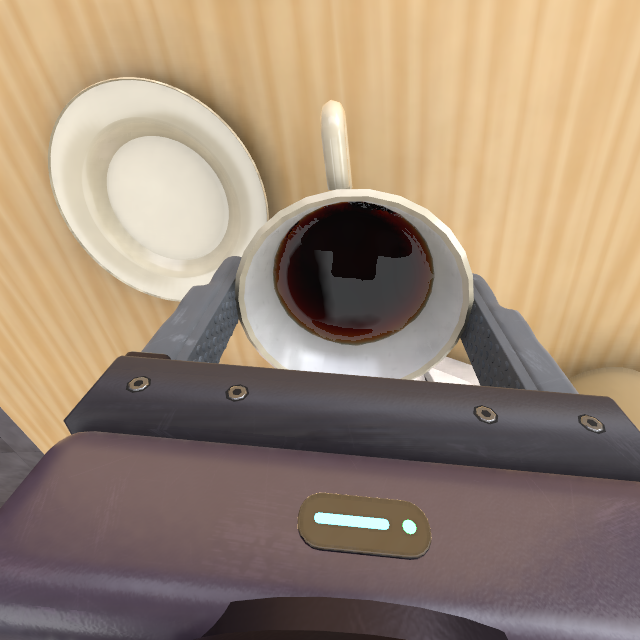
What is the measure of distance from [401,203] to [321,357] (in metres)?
0.09

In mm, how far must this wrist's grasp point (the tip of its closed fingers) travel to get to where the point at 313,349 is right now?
38

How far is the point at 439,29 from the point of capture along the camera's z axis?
180 mm

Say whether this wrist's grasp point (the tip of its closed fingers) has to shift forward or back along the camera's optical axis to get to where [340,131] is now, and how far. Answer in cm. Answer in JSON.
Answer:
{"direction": "back", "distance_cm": 4.7}

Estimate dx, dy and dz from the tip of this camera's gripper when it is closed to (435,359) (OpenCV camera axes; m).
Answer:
(0.035, 0.034, -0.012)

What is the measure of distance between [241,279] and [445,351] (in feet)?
0.29

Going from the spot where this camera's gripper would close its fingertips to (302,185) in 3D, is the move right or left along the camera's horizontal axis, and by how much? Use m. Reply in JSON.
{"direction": "left", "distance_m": 0.025}

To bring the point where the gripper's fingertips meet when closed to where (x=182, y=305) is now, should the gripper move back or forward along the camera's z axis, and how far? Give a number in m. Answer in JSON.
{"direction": "back", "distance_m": 0.040}

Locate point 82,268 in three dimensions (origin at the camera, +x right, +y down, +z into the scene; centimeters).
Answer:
(-18.6, -4.0, 27.5)

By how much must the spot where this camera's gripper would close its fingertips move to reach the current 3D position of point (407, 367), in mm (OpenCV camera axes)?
(26, 38, -3)

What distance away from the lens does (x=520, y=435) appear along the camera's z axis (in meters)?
0.07

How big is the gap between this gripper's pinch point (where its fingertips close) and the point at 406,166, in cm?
10.3

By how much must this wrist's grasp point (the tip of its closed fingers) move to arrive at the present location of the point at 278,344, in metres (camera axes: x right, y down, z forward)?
(-0.033, 0.028, 0.001)

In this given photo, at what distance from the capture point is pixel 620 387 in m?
0.27

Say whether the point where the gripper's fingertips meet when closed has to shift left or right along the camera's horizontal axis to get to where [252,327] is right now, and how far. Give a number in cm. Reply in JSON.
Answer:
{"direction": "left", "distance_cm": 4.3}

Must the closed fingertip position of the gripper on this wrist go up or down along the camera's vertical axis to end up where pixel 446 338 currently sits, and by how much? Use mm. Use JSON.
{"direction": "down", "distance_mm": 24}

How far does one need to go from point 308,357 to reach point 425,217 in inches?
3.37

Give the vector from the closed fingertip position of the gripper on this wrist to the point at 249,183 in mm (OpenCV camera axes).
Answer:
(-57, -67, 52)

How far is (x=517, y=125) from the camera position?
0.20 m

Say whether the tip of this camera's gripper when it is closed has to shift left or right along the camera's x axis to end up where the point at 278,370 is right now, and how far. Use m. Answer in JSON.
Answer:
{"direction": "left", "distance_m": 0.023}
